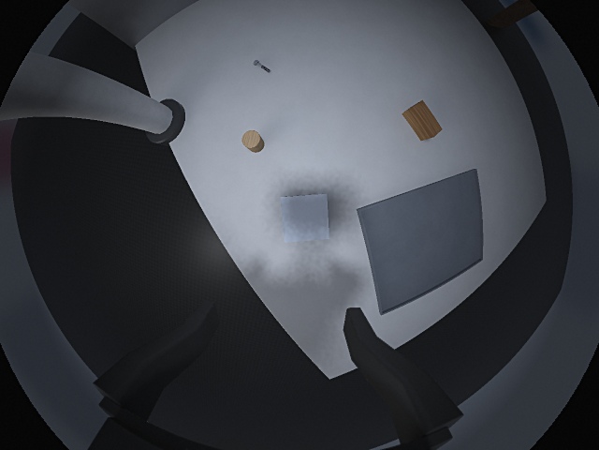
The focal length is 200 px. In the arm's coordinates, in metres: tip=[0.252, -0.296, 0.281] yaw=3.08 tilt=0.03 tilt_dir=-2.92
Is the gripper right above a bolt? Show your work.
Bolt: pixel (261, 66)
Spot straight below the gripper: (288, 230)
Offset right in the picture ≈ -0.056 m
Offset up in the picture ≈ 0.296 m
Picture right, in the arm's axes = (cos(yaw), sin(yaw)) = (cos(3.08), sin(3.08)) = (-0.998, 0.062)
Picture up, in the arm's axes = (-sin(yaw), cos(yaw)) = (-0.062, -0.998)
Move = offset right × picture right + offset up × picture up = -0.056 × (-0.998, 0.062) + 0.296 × (-0.062, -0.998) = (0.038, -0.299) m
Target = tip + move = (0.252, -0.296) + (0.038, -0.299) = (0.290, -0.595) m
Distance to move = √(0.038² + (-0.299)²) = 0.301 m
Lined up (within 0.02 m)? 0.301 ≥ 0.02, so no
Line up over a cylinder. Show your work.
Cylinder: pixel (253, 141)
Spot straight below the gripper: (288, 230)
Offset right in the picture ≈ -0.054 m
Offset up in the picture ≈ 0.140 m
Picture right, in the arm's axes = (cos(yaw), sin(yaw)) = (cos(3.08), sin(3.08)) = (-0.998, 0.062)
Picture up, in the arm's axes = (-sin(yaw), cos(yaw)) = (-0.062, -0.998)
Move = offset right × picture right + offset up × picture up = -0.054 × (-0.998, 0.062) + 0.140 × (-0.062, -0.998) = (0.045, -0.143) m
Target = tip + move = (0.252, -0.296) + (0.045, -0.143) = (0.297, -0.439) m
Distance to move = √(0.045² + (-0.143)²) = 0.150 m
Lined up before the move (within 0.02 m)? 0.150 ≥ 0.02, so no
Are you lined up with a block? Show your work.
Block: pixel (422, 121)
Spot straight below the gripper: (288, 230)
Offset right in the picture ≈ 0.226 m
Offset up in the picture ≈ 0.202 m
Picture right, in the arm's axes = (cos(yaw), sin(yaw)) = (cos(3.08), sin(3.08)) = (-0.998, 0.062)
Picture up, in the arm's axes = (-sin(yaw), cos(yaw)) = (-0.062, -0.998)
Move = offset right × picture right + offset up × picture up = 0.226 × (-0.998, 0.062) + 0.202 × (-0.062, -0.998) = (-0.238, -0.188) m
Target = tip + move = (0.252, -0.296) + (-0.238, -0.188) = (0.014, -0.484) m
Distance to move = √((-0.238)² + (-0.188)²) = 0.303 m
Lined up (within 0.02 m)? 0.303 ≥ 0.02, so no
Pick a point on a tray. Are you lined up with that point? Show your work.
Tray: pixel (423, 238)
Spot straight below the gripper: (288, 230)
Offset right in the picture ≈ 0.267 m
Offset up in the picture ≈ -0.016 m
Picture right, in the arm's axes = (cos(yaw), sin(yaw)) = (cos(3.08), sin(3.08)) = (-0.998, 0.062)
Picture up, in the arm's axes = (-sin(yaw), cos(yaw)) = (-0.062, -0.998)
Move = offset right × picture right + offset up × picture up = 0.267 × (-0.998, 0.062) + (-0.016) × (-0.062, -0.998) = (-0.265, 0.033) m
Target = tip + move = (0.252, -0.296) + (-0.265, 0.033) = (-0.013, -0.263) m
Distance to move = √((-0.265)² + 0.033²) = 0.267 m
Lined up (within 0.02 m)? 0.267 ≥ 0.02, so no
